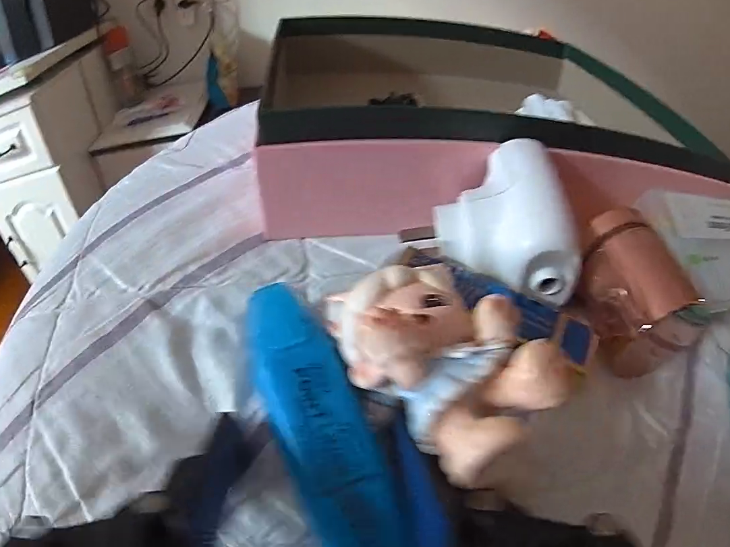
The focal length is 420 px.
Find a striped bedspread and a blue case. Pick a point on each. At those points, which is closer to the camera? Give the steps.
Striped bedspread: pixel (121, 357), depth: about 13.7 cm
Blue case: pixel (339, 467), depth: about 9.9 cm
Depths: 9.9 < 13.7
Closer to the camera: blue case
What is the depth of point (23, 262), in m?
0.993
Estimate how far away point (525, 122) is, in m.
0.139
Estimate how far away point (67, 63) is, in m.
0.764
